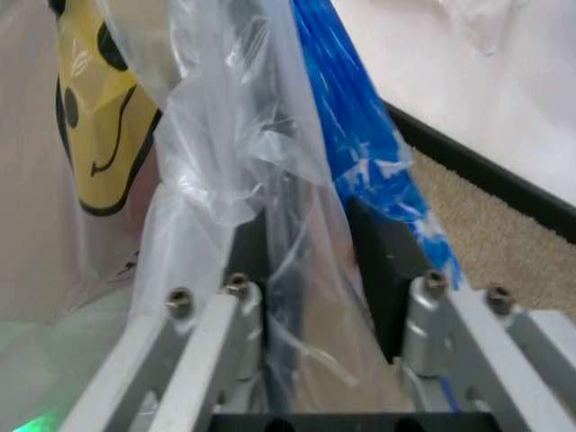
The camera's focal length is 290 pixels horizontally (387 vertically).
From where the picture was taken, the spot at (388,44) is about 485 mm away.
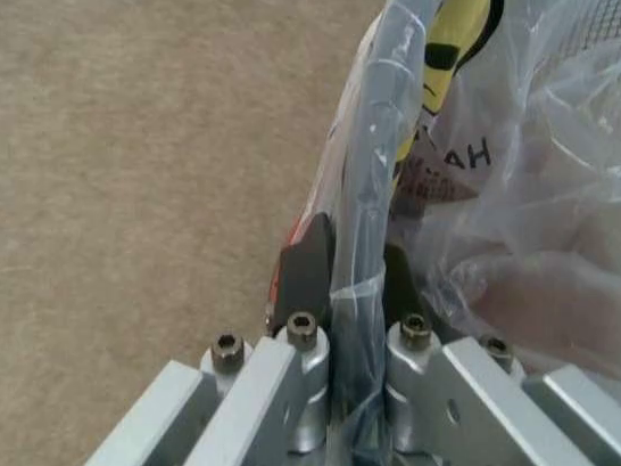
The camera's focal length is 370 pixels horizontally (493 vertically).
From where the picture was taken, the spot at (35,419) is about 341 mm away.
